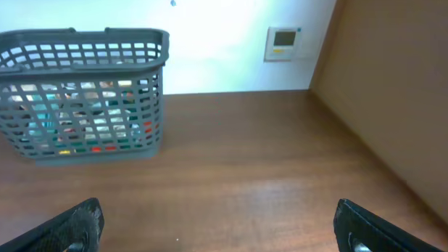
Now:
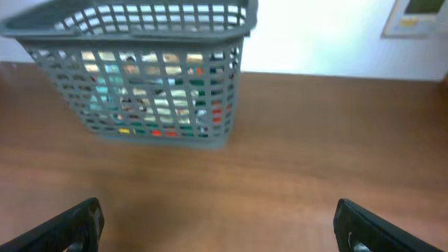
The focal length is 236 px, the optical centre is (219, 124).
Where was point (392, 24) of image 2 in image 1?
[268, 52]
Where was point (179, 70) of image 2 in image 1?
[114, 93]
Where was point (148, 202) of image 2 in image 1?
hidden
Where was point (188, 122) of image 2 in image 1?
[124, 135]
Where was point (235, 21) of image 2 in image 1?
[153, 54]
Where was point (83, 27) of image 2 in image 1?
[9, 64]
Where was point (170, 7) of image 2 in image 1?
[97, 45]
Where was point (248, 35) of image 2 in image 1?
[164, 64]
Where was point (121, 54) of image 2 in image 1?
[62, 84]
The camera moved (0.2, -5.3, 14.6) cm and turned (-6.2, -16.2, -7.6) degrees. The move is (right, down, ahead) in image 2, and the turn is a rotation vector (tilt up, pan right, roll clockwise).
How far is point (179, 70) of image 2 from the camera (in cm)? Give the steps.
Same point in image 1: (114, 93)
Lens distortion: small
Without the rotation = (114, 93) rotated by (6.2, 16.2, 7.6) degrees = (191, 61)
Disparity in x = 191 − 179 = 12 px
Pixels from centre = 191 − 219 = -28 px
Depth = (focal length × move right − pixels from centre × move ahead) / disparity = (236 × 0.2 − (-28) × 14.6) / 12 = (47.2 − (-408.8)) / 12 = 456 / 12 = 38.0 cm
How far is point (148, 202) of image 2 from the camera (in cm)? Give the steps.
Same point in image 1: hidden, so can't triangulate
Depth by eye ≈ 44.2 cm
